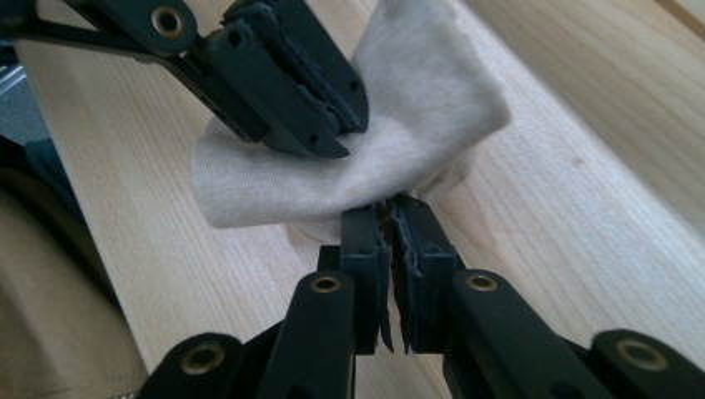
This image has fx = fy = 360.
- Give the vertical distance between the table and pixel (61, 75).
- It's 0.0 cm up.
